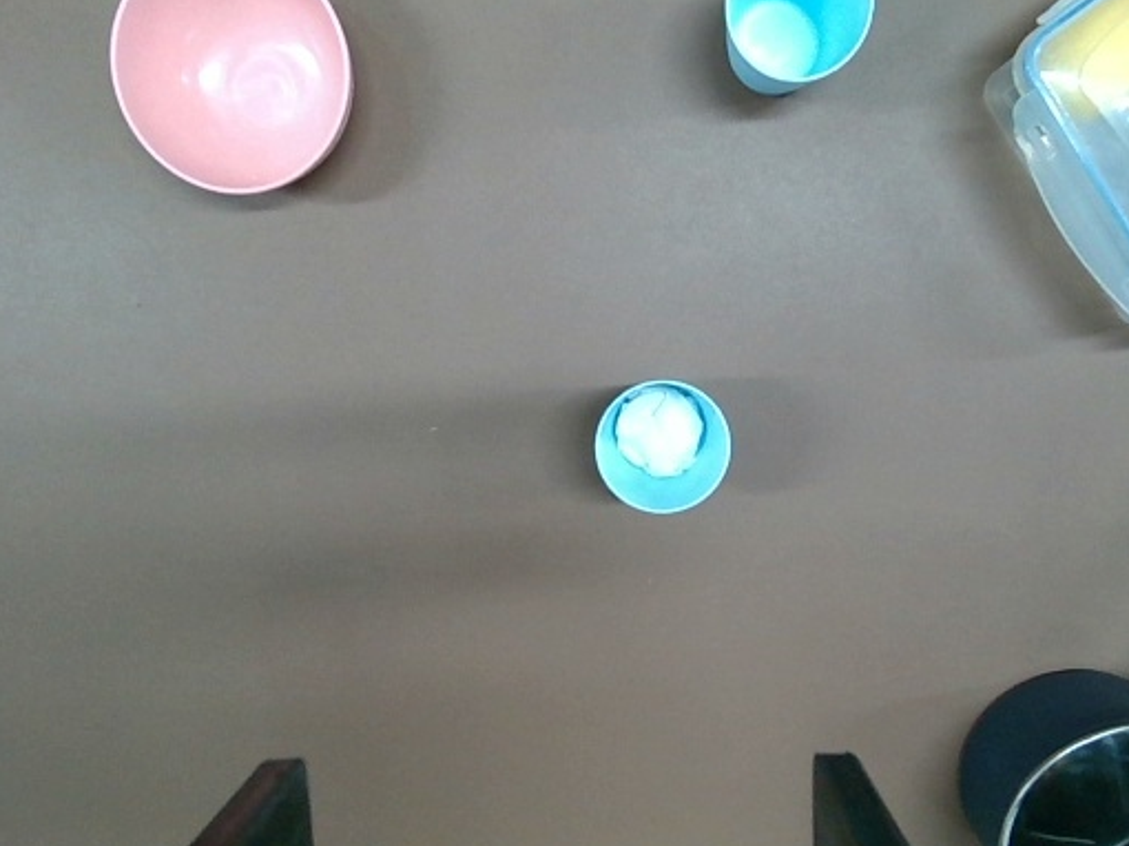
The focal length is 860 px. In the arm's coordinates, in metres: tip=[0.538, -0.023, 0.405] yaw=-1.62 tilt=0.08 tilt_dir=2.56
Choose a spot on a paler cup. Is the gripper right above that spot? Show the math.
Paler cup: pixel (660, 450)
Where the gripper would land: (622, 436)
Error right in the image ≈ 0.023 m
Error up in the image ≈ -0.009 m
Image right, in the arm's axes = (cos(yaw), sin(yaw)) = (cos(-1.62), sin(-1.62)) = (-0.049, -0.999)
Image up, in the arm's axes = (-sin(yaw), cos(yaw)) = (0.999, -0.049)
Move = error right × image right + error up × image up = 0.023 × (-0.049, -0.999) + (-0.009) × (0.999, -0.049) = (-0.010, -0.023) m
Target = tip + move = (0.538, -0.023) + (-0.010, -0.023) = (0.528, -0.046) m
Length of the move = √((-0.010)² + (-0.023)²) = 0.025 m
Lined up (within 0.02 m)? 0.025 ≥ 0.02, so no
